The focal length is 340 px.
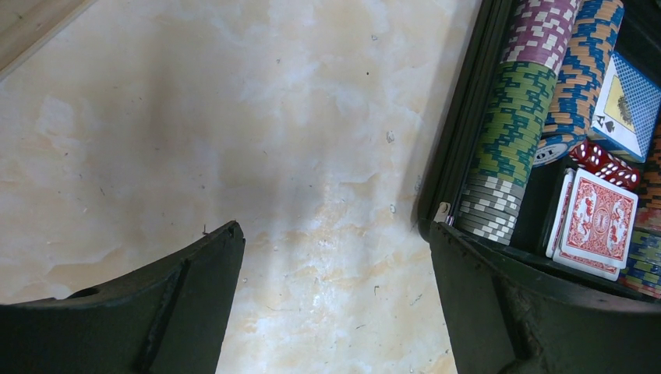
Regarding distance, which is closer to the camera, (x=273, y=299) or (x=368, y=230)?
(x=273, y=299)

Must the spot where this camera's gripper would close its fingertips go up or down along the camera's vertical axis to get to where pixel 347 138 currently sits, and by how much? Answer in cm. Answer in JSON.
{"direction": "up", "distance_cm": 4.9}

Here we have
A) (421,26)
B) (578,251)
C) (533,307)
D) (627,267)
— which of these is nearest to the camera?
(533,307)

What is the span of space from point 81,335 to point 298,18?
0.182 m

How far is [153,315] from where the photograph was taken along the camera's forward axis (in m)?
0.076

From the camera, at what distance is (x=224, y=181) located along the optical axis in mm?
181

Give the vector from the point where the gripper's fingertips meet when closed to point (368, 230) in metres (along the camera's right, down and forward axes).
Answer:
(0.021, 0.009, 0.068)

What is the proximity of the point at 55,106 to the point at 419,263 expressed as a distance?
0.732 feet

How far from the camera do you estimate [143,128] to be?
6.47 inches

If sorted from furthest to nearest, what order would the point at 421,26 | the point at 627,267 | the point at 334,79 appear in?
the point at 627,267
the point at 421,26
the point at 334,79

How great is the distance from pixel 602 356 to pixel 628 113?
0.300 metres

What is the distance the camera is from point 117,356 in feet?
0.210

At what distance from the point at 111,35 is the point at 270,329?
0.174 metres

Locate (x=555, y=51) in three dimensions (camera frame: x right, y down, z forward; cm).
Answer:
(13.3, -8.2, 20.2)

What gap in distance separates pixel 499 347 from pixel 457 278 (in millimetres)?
30

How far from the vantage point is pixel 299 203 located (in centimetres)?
19.9

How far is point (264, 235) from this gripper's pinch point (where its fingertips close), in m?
0.060

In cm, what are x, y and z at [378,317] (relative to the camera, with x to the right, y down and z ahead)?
(2.9, 8.8, 22.6)

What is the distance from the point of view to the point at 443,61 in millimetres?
230

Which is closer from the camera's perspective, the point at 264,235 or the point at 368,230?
the point at 264,235

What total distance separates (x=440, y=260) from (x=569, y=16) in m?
0.184

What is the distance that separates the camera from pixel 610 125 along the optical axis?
0.855 feet

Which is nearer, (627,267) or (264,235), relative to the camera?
(264,235)

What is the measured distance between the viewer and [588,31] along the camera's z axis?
0.222 metres

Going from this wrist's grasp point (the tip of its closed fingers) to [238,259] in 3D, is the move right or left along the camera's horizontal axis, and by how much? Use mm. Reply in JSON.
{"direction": "left", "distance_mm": 41}

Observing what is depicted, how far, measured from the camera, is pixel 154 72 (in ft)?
0.540

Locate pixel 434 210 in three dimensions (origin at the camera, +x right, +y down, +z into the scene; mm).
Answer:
(61, 15, 210)
